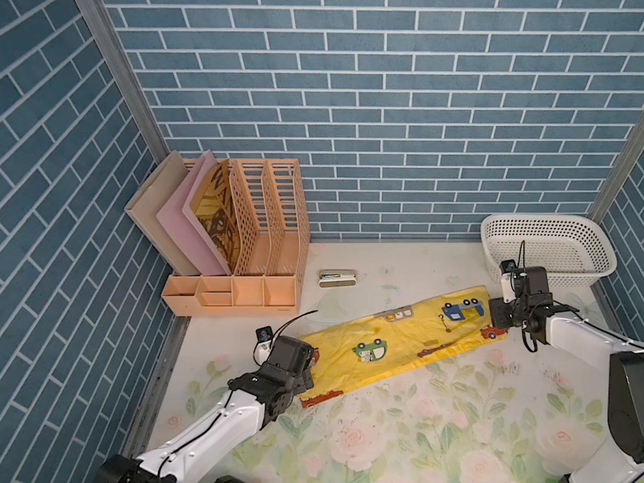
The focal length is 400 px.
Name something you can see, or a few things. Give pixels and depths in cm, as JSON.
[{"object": "beige folder board", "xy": [147, 205], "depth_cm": 90.2}, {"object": "peach desk file organizer", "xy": [272, 203], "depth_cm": 110.4}, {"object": "grey white stapler", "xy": [326, 278], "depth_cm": 111.2}, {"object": "yellow brown patterned book", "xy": [217, 205], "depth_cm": 101.8}, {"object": "pink folder board", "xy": [173, 216], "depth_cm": 90.5}]
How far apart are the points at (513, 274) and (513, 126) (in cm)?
41.5
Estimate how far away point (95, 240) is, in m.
0.791
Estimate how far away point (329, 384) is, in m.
0.919
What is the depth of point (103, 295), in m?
0.808
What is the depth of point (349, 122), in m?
0.971
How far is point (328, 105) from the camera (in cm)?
93.6
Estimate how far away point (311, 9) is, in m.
0.785
